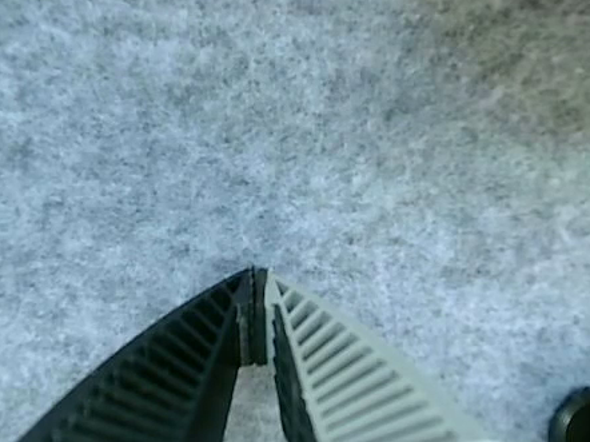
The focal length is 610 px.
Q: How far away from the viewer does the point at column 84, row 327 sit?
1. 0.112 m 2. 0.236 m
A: 1.
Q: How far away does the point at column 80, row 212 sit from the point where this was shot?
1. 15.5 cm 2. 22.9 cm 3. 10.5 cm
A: 3.
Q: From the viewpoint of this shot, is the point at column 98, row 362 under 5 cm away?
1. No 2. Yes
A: 1.
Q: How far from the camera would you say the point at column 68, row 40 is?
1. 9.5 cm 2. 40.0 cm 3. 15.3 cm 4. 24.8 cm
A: 1.
